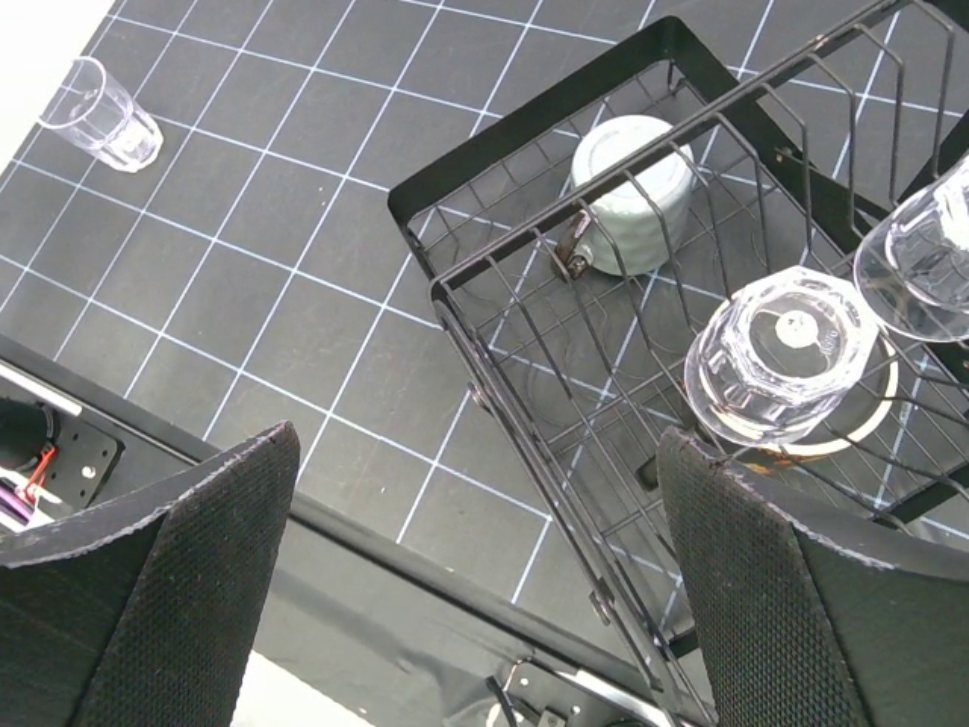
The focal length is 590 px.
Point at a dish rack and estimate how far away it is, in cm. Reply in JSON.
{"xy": [553, 324], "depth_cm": 49.8}
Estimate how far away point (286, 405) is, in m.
0.536
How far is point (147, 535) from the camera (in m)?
0.084
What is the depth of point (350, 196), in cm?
58.2
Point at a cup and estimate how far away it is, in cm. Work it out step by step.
Position in the image: (93, 112)
Endpoints: (89, 152), (125, 91)
Apparent size = √((125 - 89)² + (152 - 91)²) = 71 px
Real size ≈ 7.5 cm
Distance = focal length × real size / apparent size = 590 × 7.5 / 71 = 62.3 cm
